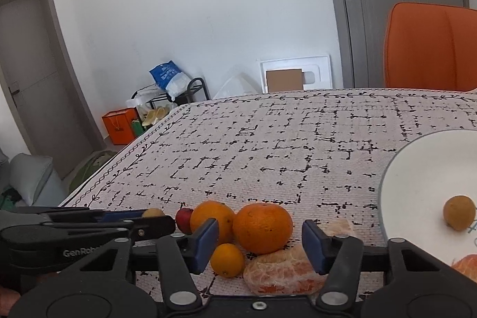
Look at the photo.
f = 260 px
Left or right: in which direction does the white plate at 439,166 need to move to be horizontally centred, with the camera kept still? Left.
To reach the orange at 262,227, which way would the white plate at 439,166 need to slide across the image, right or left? Left.
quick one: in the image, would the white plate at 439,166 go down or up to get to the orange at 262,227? Down.
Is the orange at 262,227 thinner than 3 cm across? No.
